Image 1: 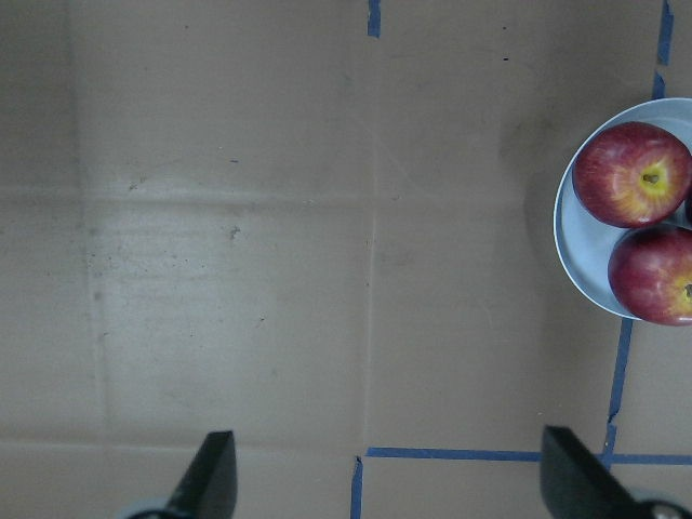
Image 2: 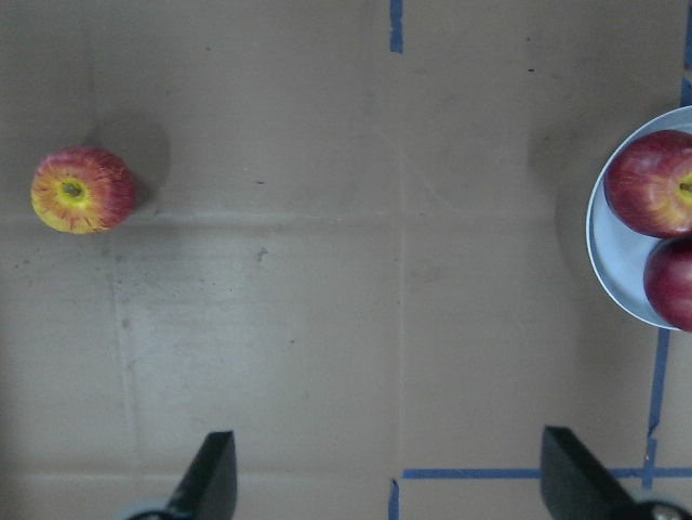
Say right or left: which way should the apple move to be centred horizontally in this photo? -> right
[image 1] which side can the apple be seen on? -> right
